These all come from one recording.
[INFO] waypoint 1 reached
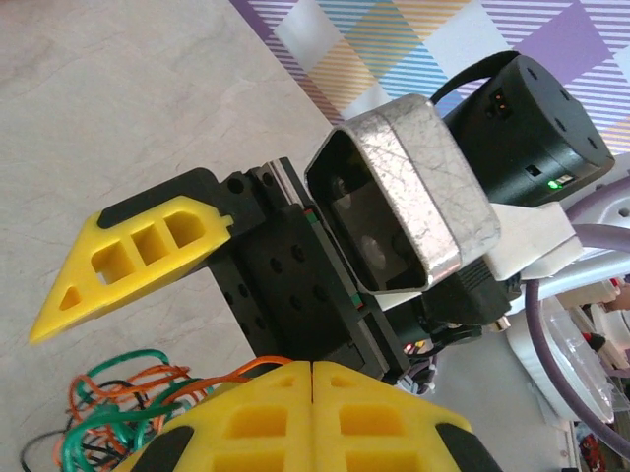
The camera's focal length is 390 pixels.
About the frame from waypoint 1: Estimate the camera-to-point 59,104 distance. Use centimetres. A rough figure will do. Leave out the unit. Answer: 32
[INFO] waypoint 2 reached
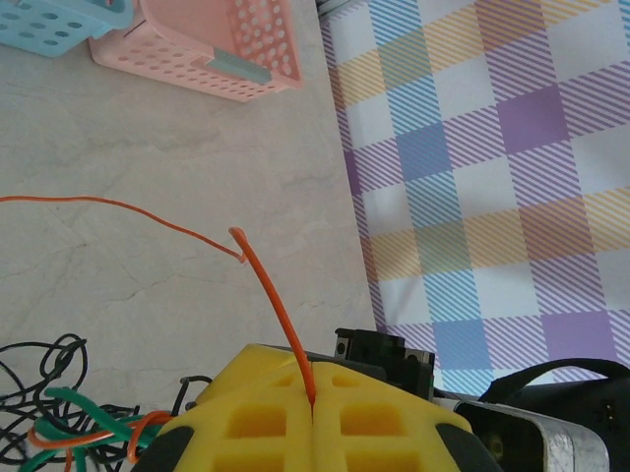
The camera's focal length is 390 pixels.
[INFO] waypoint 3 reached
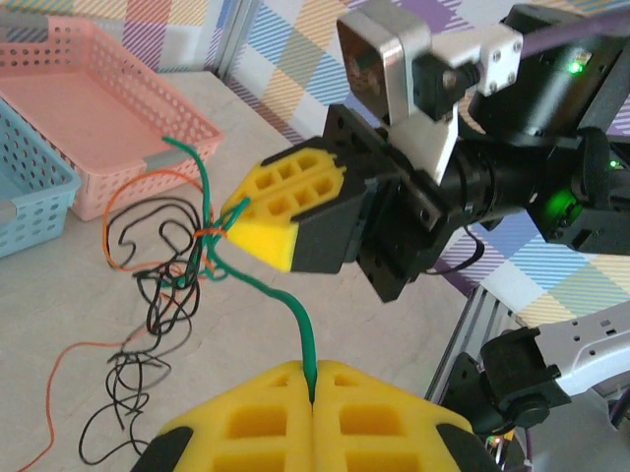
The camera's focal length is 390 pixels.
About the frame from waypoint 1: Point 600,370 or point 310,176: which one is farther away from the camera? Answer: point 600,370
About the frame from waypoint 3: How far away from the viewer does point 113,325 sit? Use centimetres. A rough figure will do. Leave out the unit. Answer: 37
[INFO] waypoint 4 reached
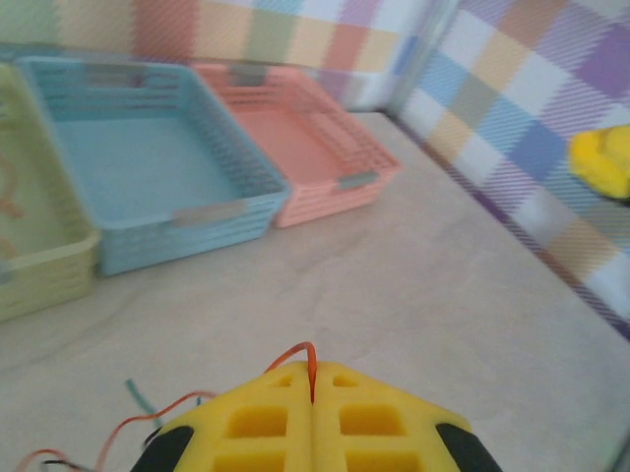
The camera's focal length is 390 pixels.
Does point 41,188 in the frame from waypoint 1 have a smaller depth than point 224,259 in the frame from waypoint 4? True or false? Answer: true
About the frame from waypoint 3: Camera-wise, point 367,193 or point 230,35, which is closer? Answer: point 367,193
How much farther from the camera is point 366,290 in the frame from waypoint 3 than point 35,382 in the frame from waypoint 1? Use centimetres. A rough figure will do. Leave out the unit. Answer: 35
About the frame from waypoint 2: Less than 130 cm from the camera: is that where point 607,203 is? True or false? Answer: true
